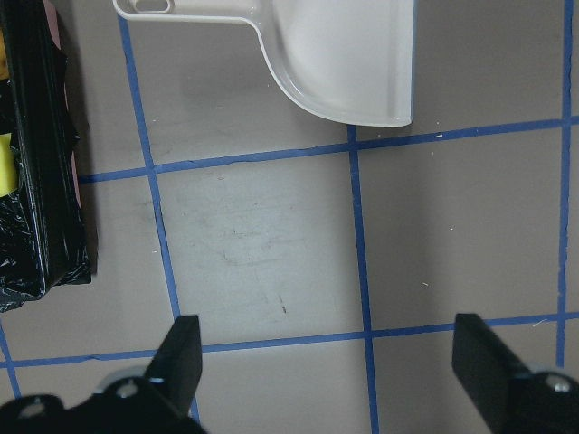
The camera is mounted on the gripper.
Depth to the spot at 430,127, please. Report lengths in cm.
47.7 centimeters
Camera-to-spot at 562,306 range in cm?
51.7 centimeters
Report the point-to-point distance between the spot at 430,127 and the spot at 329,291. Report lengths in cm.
22.7 centimeters
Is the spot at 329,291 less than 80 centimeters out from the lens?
Yes
